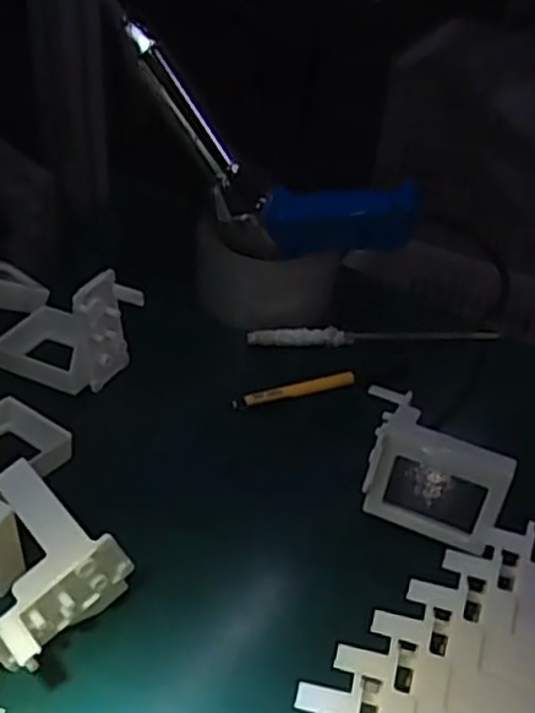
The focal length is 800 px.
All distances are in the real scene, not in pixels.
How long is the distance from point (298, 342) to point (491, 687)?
305 mm

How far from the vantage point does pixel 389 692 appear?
1.086ft

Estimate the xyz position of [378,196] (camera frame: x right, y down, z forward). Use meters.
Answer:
(0.074, -0.106, 0.538)

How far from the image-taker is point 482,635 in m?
0.352

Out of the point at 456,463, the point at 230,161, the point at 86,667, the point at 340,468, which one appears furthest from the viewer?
the point at 230,161

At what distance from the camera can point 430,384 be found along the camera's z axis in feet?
1.858

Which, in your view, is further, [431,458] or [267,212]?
[267,212]

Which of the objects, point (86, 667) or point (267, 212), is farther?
point (267, 212)

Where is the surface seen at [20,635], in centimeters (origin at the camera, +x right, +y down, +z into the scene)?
(-11.3, 12.7, 35.3)

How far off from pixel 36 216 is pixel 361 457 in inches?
12.20

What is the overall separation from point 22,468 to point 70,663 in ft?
0.331

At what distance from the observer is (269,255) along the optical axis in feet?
1.904

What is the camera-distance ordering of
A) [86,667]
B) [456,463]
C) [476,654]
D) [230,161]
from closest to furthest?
[476,654] < [86,667] < [456,463] < [230,161]

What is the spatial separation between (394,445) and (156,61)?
0.948 ft

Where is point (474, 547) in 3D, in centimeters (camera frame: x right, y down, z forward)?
(11.6, 10.7, 44.6)

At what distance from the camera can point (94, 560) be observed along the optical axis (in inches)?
14.69

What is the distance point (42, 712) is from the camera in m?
0.364

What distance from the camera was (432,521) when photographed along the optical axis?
0.462 m

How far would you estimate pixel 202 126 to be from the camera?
21.60 inches

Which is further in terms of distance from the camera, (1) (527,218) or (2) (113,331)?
(1) (527,218)

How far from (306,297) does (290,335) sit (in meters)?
0.038

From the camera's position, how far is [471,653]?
1.131 feet

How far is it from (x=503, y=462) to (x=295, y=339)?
0.640ft
